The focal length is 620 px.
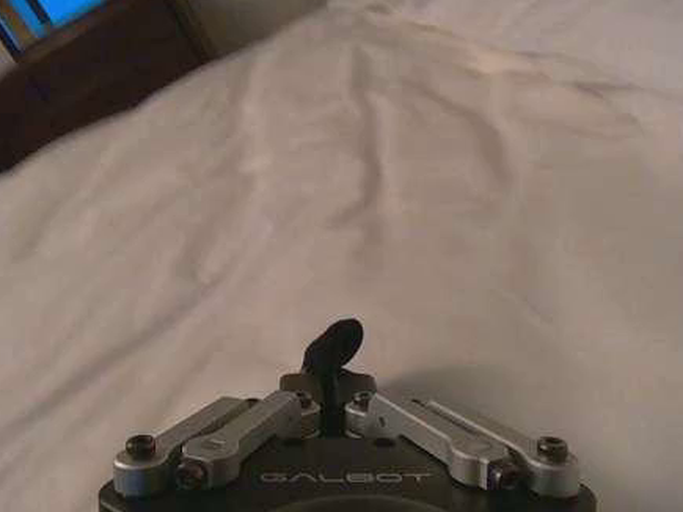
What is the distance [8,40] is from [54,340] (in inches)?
122.46

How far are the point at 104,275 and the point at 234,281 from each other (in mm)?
153

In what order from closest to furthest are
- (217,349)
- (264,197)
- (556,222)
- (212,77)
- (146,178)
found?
1. (556,222)
2. (217,349)
3. (264,197)
4. (146,178)
5. (212,77)

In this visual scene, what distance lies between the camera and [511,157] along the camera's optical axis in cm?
38.1

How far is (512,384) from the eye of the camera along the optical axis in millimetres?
219

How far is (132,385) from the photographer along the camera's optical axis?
0.36 metres

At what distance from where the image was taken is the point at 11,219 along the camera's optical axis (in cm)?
84.6

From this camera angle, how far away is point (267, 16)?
3.16 metres

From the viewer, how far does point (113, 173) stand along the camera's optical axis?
0.83 m

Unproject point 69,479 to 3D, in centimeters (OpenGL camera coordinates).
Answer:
(-13.8, -11.4, -30.3)

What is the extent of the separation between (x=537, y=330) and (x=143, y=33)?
2.79 metres

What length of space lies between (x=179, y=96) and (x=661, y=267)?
1.07 metres

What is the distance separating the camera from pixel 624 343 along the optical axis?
21.4 cm

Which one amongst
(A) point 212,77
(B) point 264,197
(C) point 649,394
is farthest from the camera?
(A) point 212,77

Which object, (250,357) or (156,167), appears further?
(156,167)

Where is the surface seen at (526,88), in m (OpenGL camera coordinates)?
(0.140, 0.127, -0.475)

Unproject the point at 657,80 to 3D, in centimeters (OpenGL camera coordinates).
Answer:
(13.8, 7.7, -27.8)

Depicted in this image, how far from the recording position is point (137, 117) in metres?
1.20

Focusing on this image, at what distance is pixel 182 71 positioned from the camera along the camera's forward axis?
273.1cm

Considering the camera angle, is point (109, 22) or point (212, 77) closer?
point (212, 77)

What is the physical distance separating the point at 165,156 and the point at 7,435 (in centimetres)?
45.9

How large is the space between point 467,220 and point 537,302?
9.1cm

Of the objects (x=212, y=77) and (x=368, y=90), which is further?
(x=212, y=77)
